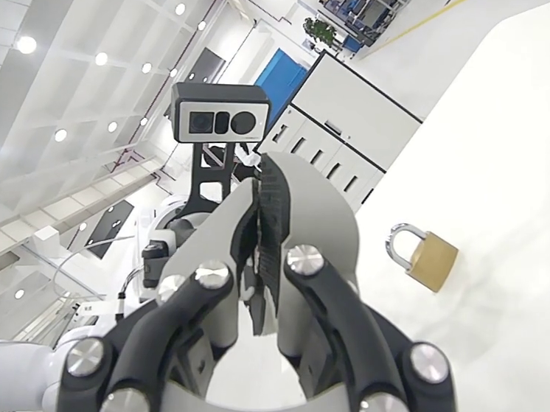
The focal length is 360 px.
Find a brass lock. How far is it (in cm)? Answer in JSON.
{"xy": [423, 259], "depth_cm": 30.7}
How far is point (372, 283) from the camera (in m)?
0.41
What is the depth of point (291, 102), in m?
2.01
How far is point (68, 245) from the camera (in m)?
5.42
